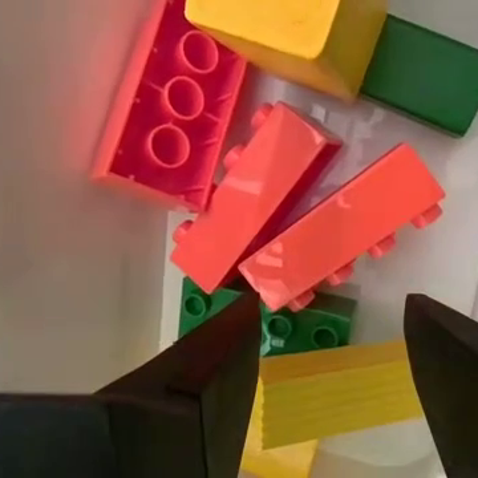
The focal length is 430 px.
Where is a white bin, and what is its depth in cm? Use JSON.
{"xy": [44, 284], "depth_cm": 12.5}
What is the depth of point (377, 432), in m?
0.17
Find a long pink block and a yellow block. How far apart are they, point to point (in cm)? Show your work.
Long pink block: at (179, 86), depth ≈ 13.3 cm
Yellow block: at (336, 391), depth ≈ 13.0 cm
Offset in the image plane ≈ 10.5 cm
Depth offset = 13.3 - 13.0 = 0.3 cm
Distance = √(offset in the image plane² + depth offset²) = √(10.5² + 0.3²) = 10.5 cm
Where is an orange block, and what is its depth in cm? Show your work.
Position in the image: (392, 197)
Edge pixels: (321, 202), (359, 255)
Size in the image = √((359 - 321)² + (255 - 202)²) = 65 px
Real size ≈ 1.9 cm
Depth = focal length · real size / size in the image = 430 · 1.9 / 65 = 12.6 cm
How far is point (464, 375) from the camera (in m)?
0.07
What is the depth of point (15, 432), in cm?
3.6
